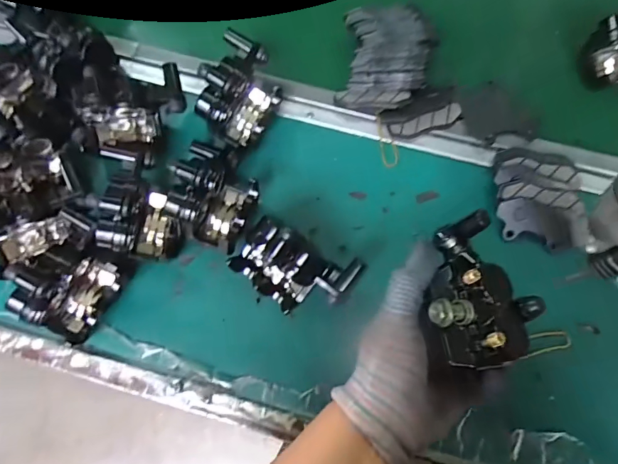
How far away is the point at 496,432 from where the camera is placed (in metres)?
0.326

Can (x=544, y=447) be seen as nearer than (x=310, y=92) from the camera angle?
Yes

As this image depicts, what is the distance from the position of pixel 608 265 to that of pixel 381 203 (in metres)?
0.210

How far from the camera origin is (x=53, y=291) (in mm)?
319

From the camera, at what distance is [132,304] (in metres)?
0.370

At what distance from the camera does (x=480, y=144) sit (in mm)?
386

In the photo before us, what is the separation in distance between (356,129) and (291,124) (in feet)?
0.215

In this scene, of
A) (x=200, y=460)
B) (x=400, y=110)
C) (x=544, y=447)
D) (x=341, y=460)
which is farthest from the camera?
(x=200, y=460)

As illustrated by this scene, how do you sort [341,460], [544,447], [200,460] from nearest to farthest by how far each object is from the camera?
[341,460] < [544,447] < [200,460]

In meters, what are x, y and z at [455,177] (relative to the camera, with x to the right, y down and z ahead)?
(0.141, -0.052, 0.385)

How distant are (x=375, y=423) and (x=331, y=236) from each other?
178 mm

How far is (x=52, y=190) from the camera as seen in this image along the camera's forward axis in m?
0.359

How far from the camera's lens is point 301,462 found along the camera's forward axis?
0.829ft

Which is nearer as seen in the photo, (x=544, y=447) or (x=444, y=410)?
(x=444, y=410)

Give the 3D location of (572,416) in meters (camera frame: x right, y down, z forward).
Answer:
(0.220, 0.154, 0.330)

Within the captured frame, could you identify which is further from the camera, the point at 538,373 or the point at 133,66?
the point at 133,66

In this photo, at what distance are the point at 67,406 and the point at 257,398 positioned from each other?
92.9cm

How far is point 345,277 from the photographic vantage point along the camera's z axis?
33.0cm

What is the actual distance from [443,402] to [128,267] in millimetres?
281

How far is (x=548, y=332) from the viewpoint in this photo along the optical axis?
1.134ft

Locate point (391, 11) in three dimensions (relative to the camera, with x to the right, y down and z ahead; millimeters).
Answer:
(81, -214, 393)

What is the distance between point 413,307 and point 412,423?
0.069m

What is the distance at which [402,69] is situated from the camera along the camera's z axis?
0.386 metres
